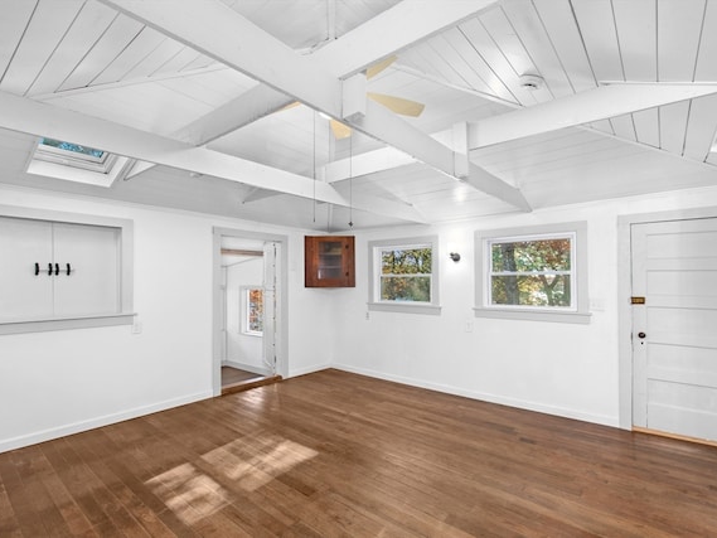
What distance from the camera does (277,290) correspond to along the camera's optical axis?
569 cm

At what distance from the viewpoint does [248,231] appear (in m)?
5.17

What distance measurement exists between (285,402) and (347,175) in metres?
2.86

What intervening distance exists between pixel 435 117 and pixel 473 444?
285cm

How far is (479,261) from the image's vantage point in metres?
4.67

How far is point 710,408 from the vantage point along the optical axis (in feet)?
10.9

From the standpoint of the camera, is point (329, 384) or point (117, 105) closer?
point (117, 105)

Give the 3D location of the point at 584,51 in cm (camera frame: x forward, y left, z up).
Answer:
(141, -86, 83)

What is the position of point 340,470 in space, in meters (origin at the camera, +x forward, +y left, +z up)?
(2.93, 0.13, -1.57)

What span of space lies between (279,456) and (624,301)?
11.8 ft

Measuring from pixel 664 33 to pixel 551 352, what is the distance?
3.64 meters

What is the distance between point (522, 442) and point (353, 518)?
1.86m

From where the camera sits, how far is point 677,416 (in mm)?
3456

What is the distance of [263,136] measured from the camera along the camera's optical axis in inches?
130

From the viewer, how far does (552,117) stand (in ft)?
6.64

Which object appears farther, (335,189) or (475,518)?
(335,189)

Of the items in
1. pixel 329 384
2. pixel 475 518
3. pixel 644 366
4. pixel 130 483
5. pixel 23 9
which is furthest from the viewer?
pixel 329 384

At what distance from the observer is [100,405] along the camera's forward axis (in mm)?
3830

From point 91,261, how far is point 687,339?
232 inches

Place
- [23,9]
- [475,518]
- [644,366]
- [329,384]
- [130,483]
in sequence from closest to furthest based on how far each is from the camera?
1. [23,9]
2. [475,518]
3. [130,483]
4. [644,366]
5. [329,384]

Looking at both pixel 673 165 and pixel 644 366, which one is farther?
pixel 644 366

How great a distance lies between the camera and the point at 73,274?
150 inches

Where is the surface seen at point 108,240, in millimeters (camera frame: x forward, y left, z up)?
(4056, 2660, 310)
